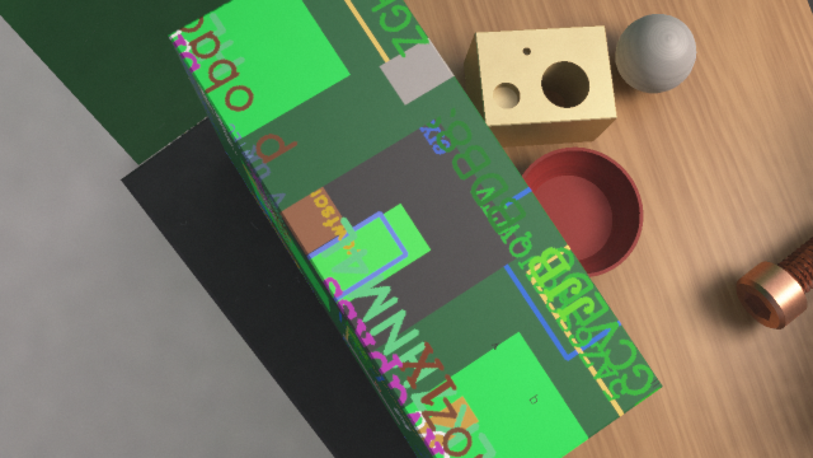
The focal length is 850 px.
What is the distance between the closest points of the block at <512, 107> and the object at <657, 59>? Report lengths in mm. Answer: 12 mm
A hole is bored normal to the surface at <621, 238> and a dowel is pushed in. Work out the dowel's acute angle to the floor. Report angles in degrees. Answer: 31°
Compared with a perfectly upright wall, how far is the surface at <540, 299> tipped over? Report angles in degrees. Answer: 90°
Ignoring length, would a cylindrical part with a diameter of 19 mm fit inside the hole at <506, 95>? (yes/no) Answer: no
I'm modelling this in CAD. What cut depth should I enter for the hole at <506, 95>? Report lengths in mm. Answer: 6 mm
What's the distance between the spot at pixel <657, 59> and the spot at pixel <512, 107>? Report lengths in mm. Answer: 76 mm
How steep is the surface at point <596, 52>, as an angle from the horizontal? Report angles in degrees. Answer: 0°
